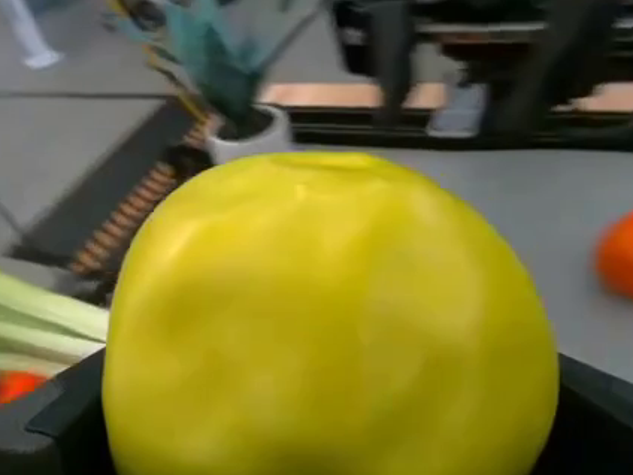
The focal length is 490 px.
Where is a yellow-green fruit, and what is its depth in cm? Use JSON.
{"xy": [330, 371], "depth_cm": 5.8}
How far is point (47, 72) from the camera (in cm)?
403.0
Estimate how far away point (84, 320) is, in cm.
33.4
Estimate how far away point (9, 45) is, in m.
4.797
